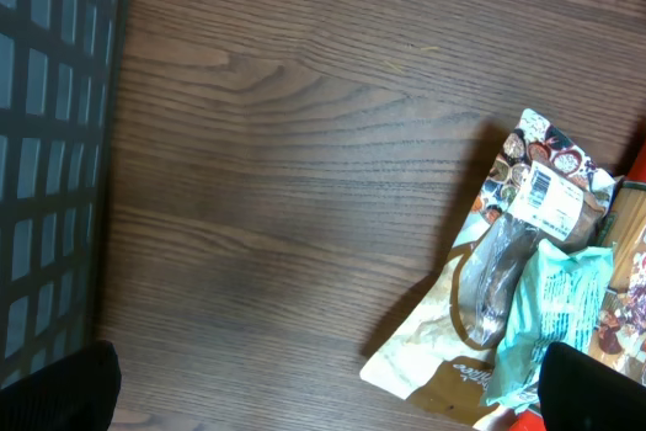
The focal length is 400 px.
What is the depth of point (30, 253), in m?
0.199
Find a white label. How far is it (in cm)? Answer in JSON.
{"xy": [548, 202], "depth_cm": 26.9}
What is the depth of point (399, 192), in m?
0.304
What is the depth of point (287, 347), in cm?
31.6
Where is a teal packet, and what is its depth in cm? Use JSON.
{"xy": [561, 288], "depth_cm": 26.4}
